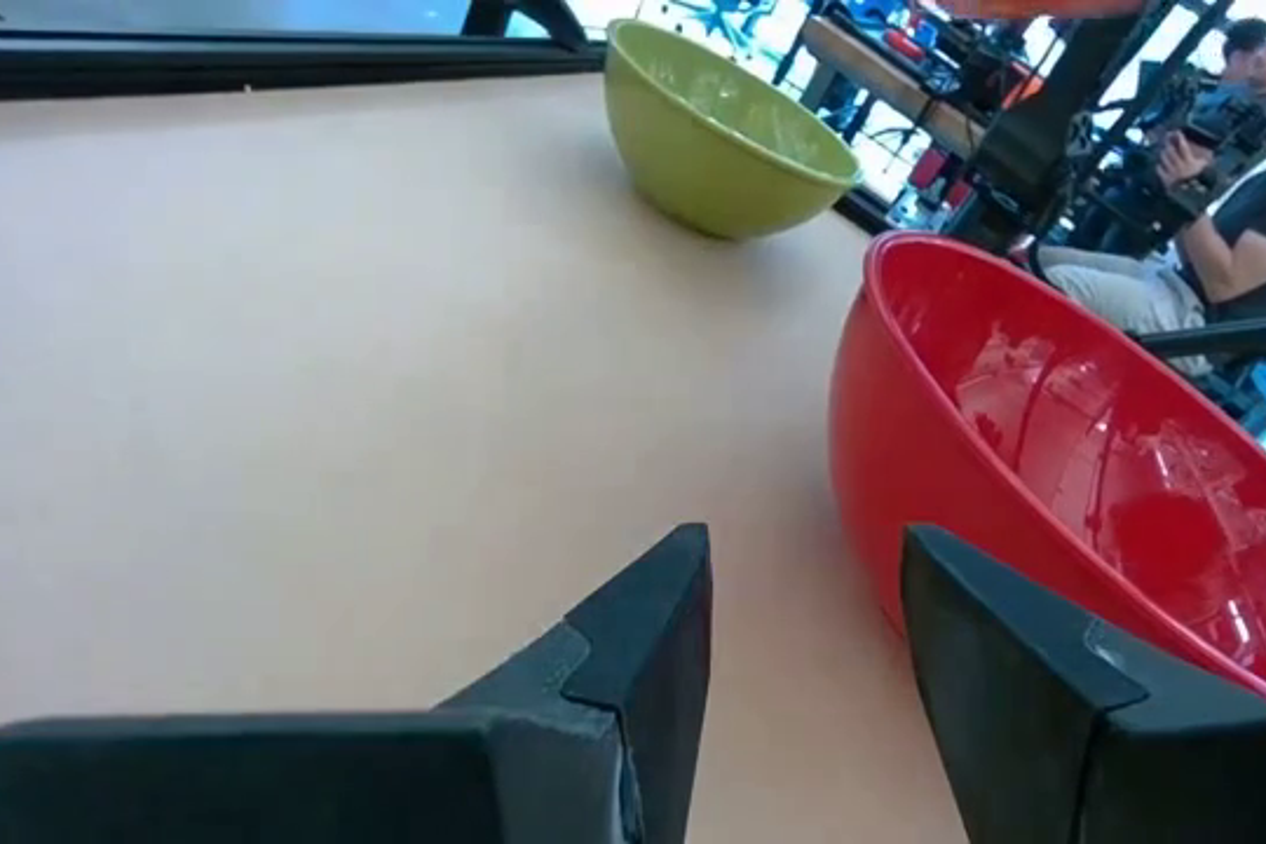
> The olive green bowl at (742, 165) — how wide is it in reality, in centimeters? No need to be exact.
I'd say 16 cm.
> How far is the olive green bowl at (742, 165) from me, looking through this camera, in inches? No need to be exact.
Approximately 18 in.
